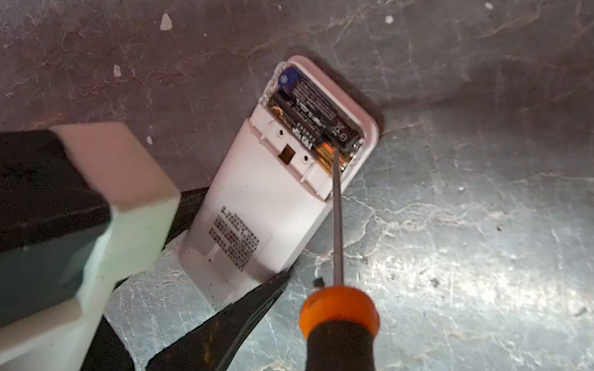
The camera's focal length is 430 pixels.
Input: How far does the spot at (574, 258) lie from the point of view of this shot?
(A) 610 mm
(B) 152 mm
(C) 304 mm
Output: (B) 152 mm
Input: Tell me the distance between the spot at (84, 49) and the spot at (574, 258).
(A) 95 mm
(B) 484 mm
(C) 281 mm
(D) 163 mm
Output: (C) 281 mm
Input: From the camera's point of view, which is nearer: the spot at (585, 24) or the spot at (423, 300)?
(A) the spot at (423, 300)
(B) the spot at (585, 24)
Output: (B) the spot at (585, 24)
